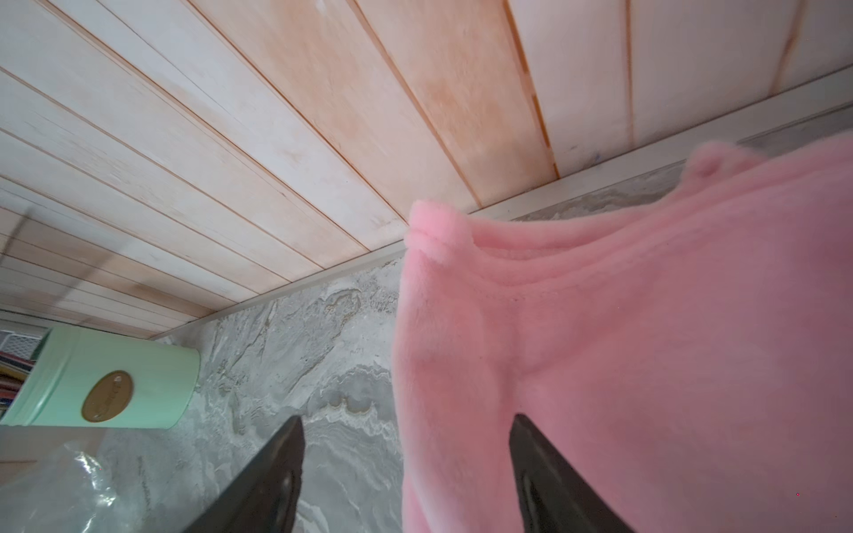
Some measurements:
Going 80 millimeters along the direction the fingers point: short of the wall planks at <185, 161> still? yes
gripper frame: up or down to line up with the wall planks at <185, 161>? up
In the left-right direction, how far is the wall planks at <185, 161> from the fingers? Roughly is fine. left: 186 millimeters
